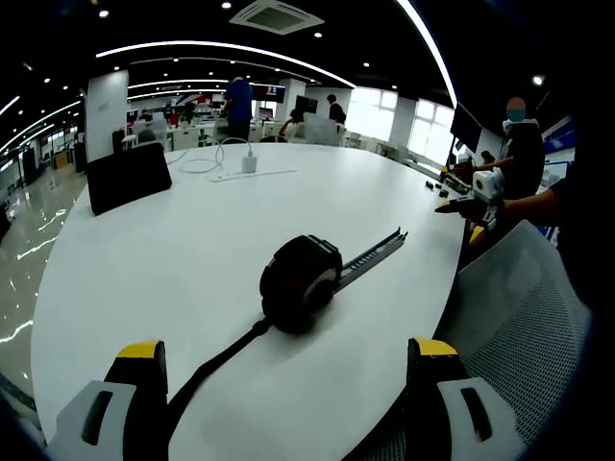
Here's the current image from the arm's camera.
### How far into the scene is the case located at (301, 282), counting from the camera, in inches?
6.6 in.

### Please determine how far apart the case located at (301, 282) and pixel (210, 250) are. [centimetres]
Straight line: 17.6 cm.

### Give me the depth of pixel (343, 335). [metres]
I'd estimate 0.203 m.

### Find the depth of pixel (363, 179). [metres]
Its depth is about 0.764 m.

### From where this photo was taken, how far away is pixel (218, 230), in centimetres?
Somewhere near 32.9 cm.

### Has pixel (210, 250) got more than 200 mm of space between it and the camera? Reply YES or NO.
YES

